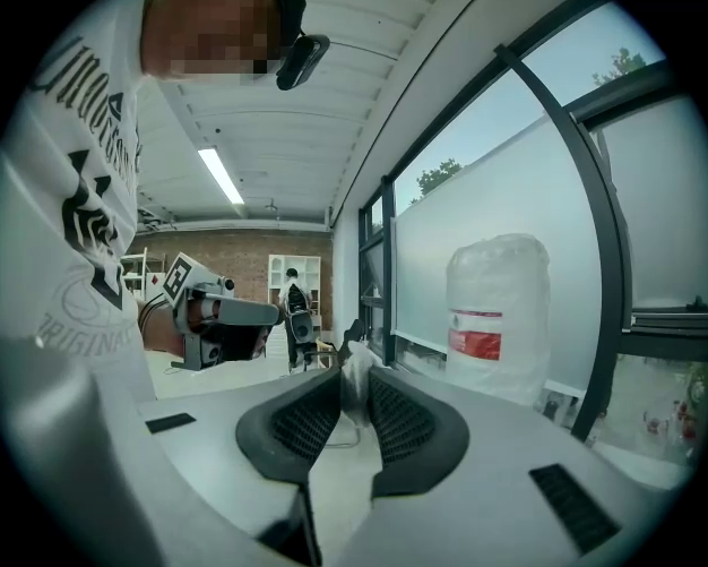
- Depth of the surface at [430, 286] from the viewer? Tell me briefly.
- Roughly 130 cm.
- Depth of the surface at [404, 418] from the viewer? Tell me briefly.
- Roughly 6 cm.
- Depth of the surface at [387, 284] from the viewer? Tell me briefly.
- Roughly 187 cm.
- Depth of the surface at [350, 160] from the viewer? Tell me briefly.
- Roughly 196 cm.
